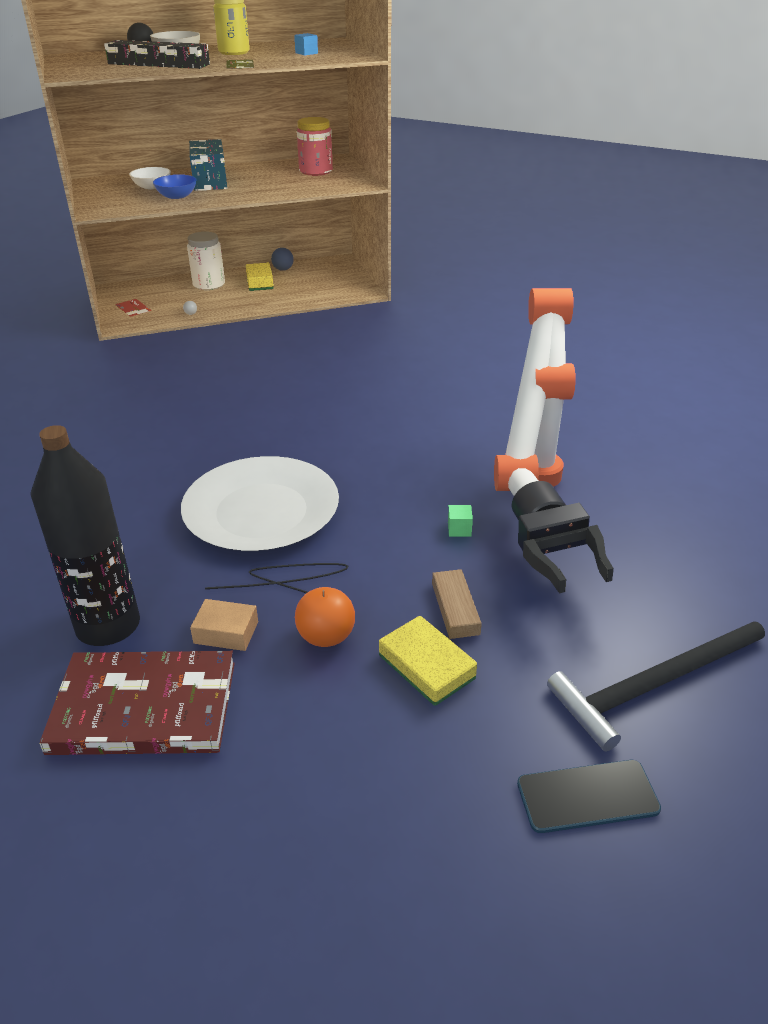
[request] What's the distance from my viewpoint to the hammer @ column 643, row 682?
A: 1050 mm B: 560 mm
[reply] A
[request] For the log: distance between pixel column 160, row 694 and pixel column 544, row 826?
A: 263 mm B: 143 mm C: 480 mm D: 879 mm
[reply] C
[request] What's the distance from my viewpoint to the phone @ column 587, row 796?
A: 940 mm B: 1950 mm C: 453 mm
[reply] A
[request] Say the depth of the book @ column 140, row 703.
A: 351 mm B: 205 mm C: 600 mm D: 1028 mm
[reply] D
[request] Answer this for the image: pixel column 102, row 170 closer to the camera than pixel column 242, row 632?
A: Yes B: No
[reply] B
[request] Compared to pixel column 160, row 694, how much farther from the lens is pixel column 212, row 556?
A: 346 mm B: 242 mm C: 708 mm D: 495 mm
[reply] B
